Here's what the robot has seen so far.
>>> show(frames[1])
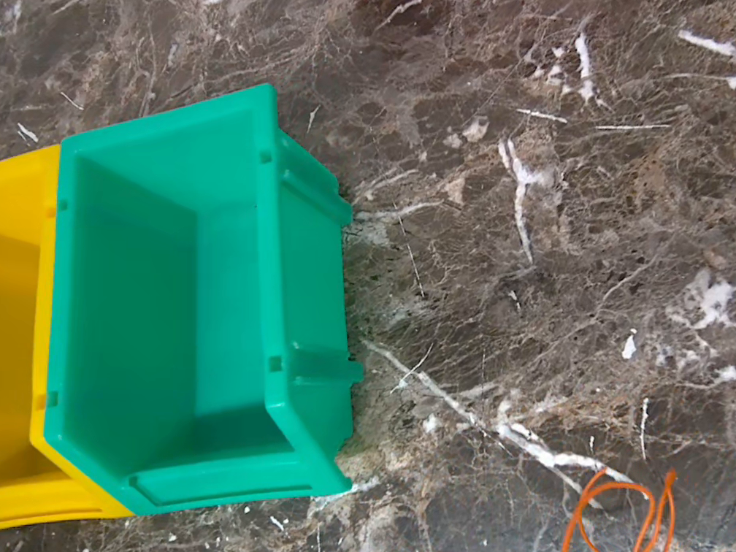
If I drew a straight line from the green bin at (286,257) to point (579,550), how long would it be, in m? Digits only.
0.191
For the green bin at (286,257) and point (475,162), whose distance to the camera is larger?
point (475,162)
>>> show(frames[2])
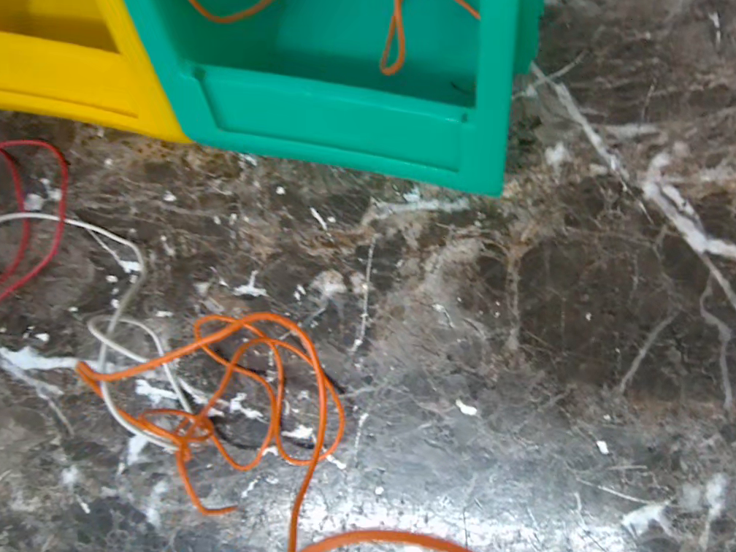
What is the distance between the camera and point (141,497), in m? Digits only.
0.246
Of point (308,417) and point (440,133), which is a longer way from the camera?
point (308,417)
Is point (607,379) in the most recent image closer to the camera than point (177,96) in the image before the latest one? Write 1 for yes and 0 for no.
1
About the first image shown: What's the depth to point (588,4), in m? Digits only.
0.274
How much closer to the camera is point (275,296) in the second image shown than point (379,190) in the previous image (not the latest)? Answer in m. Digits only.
0.079
